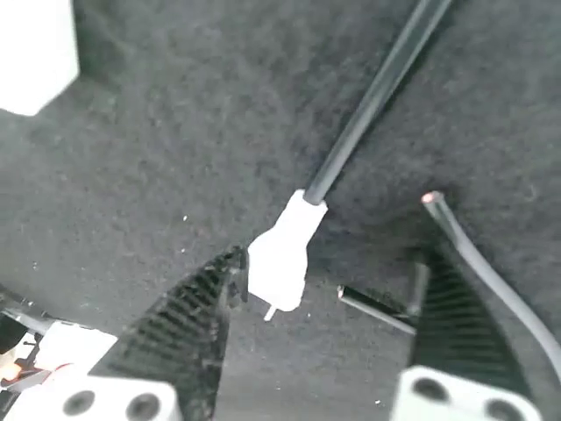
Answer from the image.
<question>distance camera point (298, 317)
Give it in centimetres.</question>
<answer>Point (298, 317) sits 17.3 cm from the camera.</answer>
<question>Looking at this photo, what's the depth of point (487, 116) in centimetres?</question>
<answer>The depth of point (487, 116) is 8.9 cm.</answer>
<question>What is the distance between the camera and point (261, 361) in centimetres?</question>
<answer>The camera sees point (261, 361) at a depth of 21.8 cm.</answer>
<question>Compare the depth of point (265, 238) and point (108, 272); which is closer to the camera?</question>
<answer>From the camera's viewpoint, the closer of point (265, 238) and point (108, 272) is point (265, 238).</answer>
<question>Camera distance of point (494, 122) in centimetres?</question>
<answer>From where the picture was taken, point (494, 122) is about 8.9 cm away.</answer>
